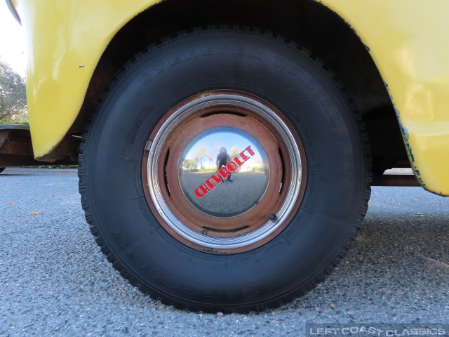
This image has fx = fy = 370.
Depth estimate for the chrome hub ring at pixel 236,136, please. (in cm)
Roughly 103.7 centimeters.
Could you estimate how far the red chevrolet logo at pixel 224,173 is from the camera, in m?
Maybe 1.019 meters.
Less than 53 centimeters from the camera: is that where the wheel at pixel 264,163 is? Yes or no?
No
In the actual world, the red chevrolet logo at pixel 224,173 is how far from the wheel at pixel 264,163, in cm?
Approximately 11.5 centimeters.
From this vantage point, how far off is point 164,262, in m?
It's 0.981 meters away.
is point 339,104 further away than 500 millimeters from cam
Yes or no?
Yes
